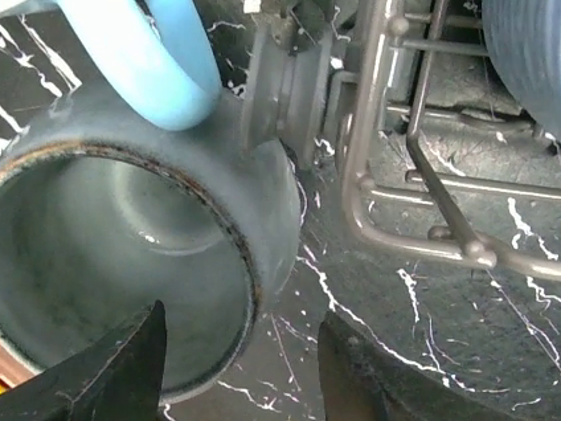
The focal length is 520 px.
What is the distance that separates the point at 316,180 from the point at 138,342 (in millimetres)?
115

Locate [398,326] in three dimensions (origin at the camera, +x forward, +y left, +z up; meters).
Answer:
(0.231, -0.052, -0.052)

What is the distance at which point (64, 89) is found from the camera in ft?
0.655

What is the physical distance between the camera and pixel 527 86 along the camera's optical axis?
132mm

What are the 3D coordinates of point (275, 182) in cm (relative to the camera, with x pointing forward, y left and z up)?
(14.5, 0.1, 0.8)

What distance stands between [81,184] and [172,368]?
82 millimetres

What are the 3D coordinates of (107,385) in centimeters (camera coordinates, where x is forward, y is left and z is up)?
(8.4, 2.9, -3.0)

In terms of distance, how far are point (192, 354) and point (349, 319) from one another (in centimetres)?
9.5

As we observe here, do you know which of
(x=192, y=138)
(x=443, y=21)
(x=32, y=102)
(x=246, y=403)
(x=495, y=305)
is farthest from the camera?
(x=246, y=403)

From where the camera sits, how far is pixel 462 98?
7.59 inches

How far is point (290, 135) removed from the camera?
106mm

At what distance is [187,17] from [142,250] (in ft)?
0.334

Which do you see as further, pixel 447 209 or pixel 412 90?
pixel 412 90

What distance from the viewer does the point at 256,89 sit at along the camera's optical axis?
0.103 meters

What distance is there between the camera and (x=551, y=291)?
0.220 metres

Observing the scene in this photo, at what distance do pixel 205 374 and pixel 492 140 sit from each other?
134 millimetres

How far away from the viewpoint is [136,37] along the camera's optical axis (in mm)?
99

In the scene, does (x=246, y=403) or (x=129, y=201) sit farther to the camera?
(x=246, y=403)

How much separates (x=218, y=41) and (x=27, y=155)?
0.094m

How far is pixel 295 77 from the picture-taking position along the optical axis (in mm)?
104

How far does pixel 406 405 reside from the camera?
7.7 centimetres

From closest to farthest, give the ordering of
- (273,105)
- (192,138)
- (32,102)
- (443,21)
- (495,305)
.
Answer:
(273,105) < (192,138) < (443,21) < (32,102) < (495,305)

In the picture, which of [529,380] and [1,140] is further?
[529,380]
